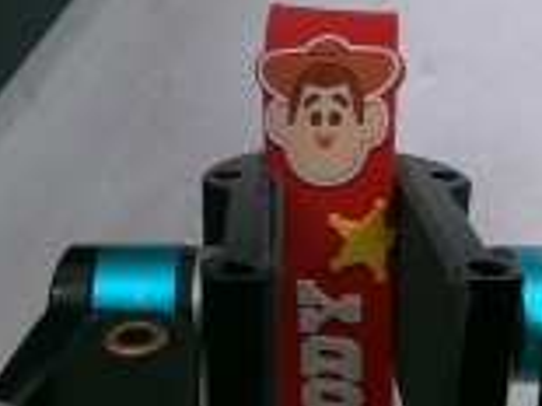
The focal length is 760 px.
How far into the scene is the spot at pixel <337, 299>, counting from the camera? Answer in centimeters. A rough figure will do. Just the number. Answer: 10
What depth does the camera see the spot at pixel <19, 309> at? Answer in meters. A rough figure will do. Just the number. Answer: 0.13
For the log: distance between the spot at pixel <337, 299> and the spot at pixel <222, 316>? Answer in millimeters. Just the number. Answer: 26
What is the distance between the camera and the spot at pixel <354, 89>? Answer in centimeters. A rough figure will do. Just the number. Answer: 9
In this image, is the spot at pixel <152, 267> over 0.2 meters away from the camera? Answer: No
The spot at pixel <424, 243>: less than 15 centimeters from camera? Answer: Yes
